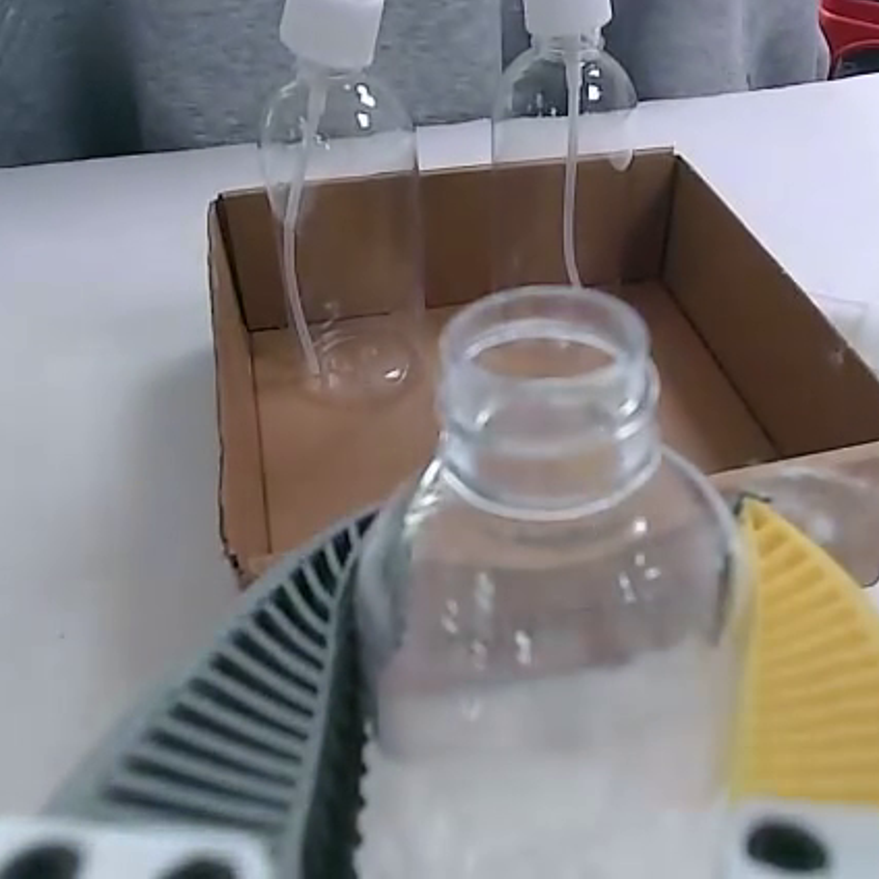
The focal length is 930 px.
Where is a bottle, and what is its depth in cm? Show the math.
Position in the image: (334, 123)
Opposite edges: (259, 148), (416, 138)
Span in pixels = √((416 − 259)² + (148 − 138)²) = 157 px
Actual span ≈ 4.2 cm
Distance from the camera = focal length × actual span / span in pixels = 930 × 4.2 / 157 = 24.9 cm
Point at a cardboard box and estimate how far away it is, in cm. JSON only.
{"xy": [772, 407], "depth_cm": 28.0}
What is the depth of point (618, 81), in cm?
26.6
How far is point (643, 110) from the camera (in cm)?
47.1
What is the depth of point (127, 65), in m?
0.416
